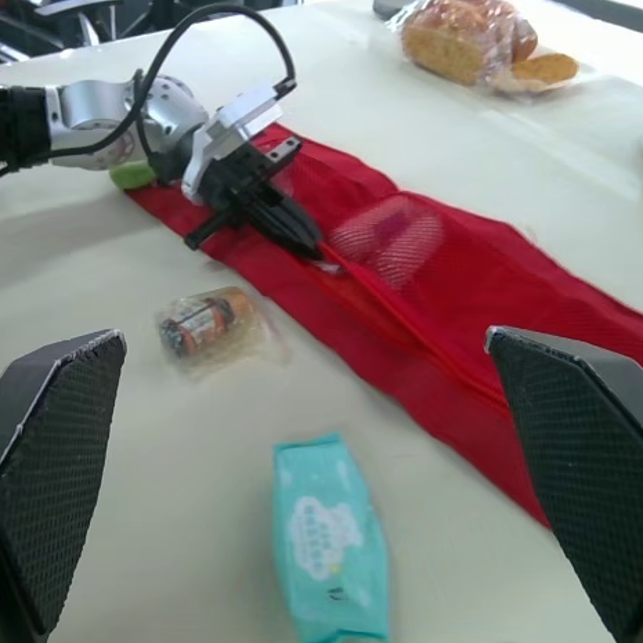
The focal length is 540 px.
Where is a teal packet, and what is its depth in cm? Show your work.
Pixel: (332, 556)
Endpoints: (276, 549), (382, 534)
Size in pixels = sqrt((382 - 276)**2 + (549 - 534)**2) = 107 px
Physical size ~ 5.1 cm
Depth = focal length * physical size / size in pixels = 540 * 5.1 / 107 = 25.7 cm
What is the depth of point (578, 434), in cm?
7.4
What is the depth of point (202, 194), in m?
0.423
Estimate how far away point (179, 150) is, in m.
0.424
